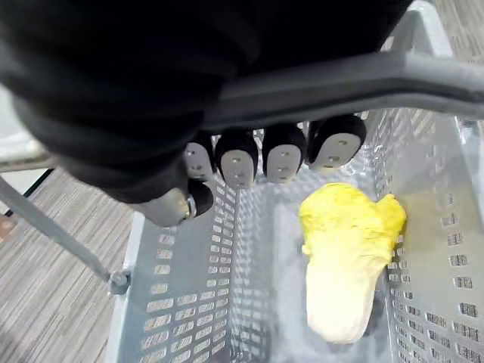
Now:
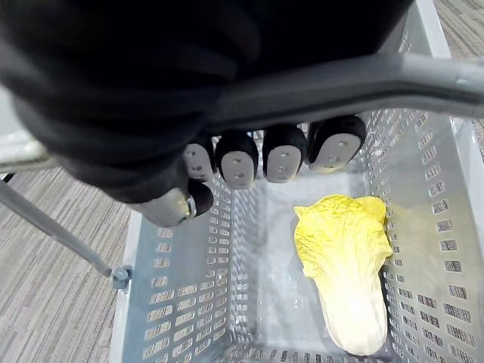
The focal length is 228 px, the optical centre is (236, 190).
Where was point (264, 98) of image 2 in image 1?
on the gripper
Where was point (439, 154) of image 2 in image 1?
hidden
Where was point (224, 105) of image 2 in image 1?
on the gripper
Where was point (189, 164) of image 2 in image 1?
on the gripper
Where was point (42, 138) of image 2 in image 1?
on the gripper
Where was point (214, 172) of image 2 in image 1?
on the gripper
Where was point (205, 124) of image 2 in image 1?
on the gripper
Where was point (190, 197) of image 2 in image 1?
on the gripper
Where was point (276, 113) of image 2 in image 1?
on the gripper
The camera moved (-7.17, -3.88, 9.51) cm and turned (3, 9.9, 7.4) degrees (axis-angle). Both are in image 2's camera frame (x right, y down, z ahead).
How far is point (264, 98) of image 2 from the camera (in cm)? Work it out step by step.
Same point in image 1: it moves with the camera, so can't triangulate
Depth by eye: about 6.4 cm
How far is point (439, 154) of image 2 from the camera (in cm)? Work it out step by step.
Same point in image 1: hidden, so can't triangulate
Depth by eye: about 14.4 cm
